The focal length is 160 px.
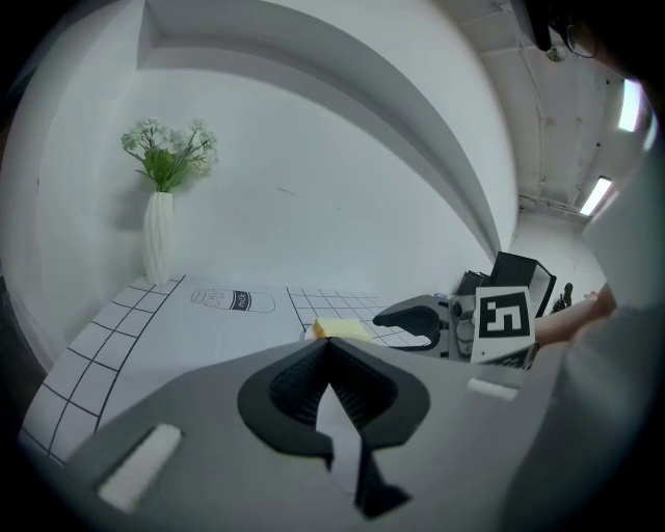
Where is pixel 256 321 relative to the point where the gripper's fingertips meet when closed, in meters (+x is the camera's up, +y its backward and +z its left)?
(-0.068, -0.184, 0.161)

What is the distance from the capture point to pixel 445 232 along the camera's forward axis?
816 mm

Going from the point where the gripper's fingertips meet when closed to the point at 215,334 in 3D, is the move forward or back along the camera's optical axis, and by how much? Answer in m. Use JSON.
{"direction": "forward", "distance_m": 0.113}

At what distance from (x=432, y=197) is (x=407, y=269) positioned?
38.5 cm

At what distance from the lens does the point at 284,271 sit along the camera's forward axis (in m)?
0.475

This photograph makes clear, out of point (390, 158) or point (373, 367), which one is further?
point (390, 158)

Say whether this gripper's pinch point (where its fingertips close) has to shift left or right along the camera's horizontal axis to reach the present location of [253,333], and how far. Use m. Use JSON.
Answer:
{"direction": "left", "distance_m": 0.152}

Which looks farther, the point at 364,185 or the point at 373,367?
the point at 364,185

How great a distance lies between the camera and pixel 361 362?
0.232ft

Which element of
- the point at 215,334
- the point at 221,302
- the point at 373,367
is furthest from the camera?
the point at 221,302

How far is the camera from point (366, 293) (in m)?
0.646

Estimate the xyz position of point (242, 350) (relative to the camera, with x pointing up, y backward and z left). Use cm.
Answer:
(-14.3, -21.6, 14.2)

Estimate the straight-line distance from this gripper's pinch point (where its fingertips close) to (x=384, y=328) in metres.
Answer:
0.365

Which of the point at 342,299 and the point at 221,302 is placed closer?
the point at 221,302

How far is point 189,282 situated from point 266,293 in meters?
0.208

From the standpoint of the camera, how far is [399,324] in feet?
0.740

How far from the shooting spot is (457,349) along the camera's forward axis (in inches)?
5.43

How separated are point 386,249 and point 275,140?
0.547 metres

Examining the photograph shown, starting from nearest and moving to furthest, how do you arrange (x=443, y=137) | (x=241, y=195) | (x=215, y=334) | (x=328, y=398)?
(x=328, y=398) → (x=215, y=334) → (x=241, y=195) → (x=443, y=137)

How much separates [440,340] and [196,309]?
41.6 centimetres

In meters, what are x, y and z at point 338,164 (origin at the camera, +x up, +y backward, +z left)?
(0.298, -0.429, -0.024)

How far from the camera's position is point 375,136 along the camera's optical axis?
440 millimetres

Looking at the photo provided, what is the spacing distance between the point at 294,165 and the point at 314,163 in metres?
0.058

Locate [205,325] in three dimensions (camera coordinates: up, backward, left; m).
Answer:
(-0.114, -0.228, 0.226)

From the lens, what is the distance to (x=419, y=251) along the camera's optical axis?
751 mm

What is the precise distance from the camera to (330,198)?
0.458 metres

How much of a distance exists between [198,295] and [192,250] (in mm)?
132
